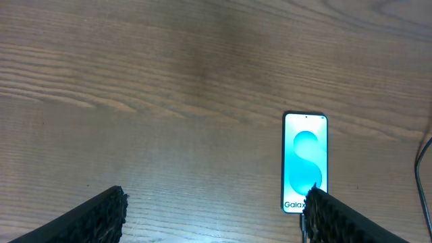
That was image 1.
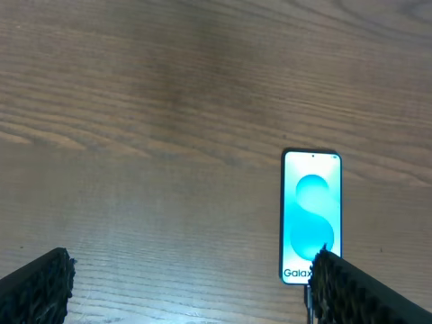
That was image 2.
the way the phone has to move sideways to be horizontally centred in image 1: left.
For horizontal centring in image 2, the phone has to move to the left.
